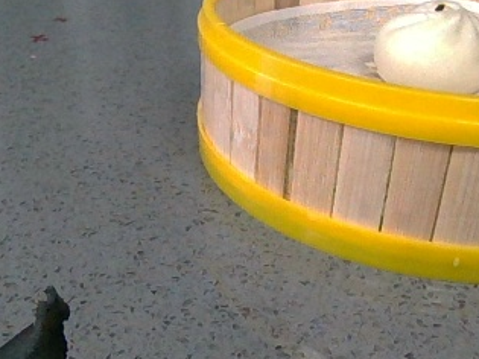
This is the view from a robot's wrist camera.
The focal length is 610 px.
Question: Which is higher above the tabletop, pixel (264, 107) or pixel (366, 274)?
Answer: pixel (264, 107)

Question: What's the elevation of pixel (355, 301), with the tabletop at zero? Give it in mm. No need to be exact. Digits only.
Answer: 0

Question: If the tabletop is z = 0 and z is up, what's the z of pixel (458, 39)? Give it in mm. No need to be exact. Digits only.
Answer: 57

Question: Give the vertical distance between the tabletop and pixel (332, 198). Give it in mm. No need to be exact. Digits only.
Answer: 23

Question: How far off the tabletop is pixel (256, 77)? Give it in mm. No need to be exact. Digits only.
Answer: 59

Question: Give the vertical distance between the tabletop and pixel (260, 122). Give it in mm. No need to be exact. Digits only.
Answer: 42

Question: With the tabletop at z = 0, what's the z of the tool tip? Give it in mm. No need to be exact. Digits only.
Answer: 62

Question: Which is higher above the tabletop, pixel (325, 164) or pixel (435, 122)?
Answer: pixel (435, 122)

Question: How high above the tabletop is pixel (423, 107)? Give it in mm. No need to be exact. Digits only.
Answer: 63

